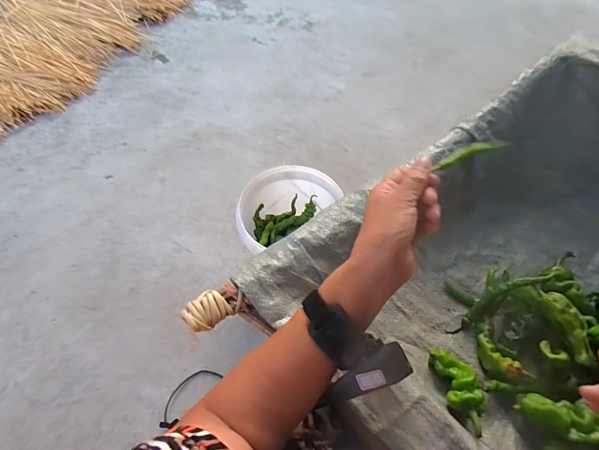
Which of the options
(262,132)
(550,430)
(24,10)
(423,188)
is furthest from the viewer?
(24,10)

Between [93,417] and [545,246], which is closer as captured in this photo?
[545,246]

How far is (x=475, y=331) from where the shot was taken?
440 millimetres

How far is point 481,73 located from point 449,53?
189 mm

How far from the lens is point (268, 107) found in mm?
1295

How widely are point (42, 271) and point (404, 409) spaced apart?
3.164 feet

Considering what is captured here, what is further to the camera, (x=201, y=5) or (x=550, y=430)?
(x=201, y=5)

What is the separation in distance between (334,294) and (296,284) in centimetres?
10.4

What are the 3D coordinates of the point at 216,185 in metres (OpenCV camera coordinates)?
(-0.285, -0.137, 1.118)

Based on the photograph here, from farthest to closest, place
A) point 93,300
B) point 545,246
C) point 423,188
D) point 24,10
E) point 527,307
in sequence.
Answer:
1. point 24,10
2. point 93,300
3. point 545,246
4. point 527,307
5. point 423,188

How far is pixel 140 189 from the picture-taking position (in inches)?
42.34

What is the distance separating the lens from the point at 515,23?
1650mm

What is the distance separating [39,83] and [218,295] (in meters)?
1.46

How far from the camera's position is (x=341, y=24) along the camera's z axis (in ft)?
5.37

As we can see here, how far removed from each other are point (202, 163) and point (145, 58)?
703 millimetres

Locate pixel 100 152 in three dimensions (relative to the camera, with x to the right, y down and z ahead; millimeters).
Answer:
(-708, -257, 1138)

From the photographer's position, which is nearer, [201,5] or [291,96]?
[291,96]

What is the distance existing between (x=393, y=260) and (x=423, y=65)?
1.45 meters

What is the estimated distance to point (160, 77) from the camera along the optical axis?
4.568 ft

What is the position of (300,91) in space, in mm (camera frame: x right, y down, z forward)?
(3, -556, 1360)

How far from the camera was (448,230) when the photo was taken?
48.9 centimetres

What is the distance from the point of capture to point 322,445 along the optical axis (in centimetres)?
37.6

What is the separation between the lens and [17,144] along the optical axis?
1.11 meters
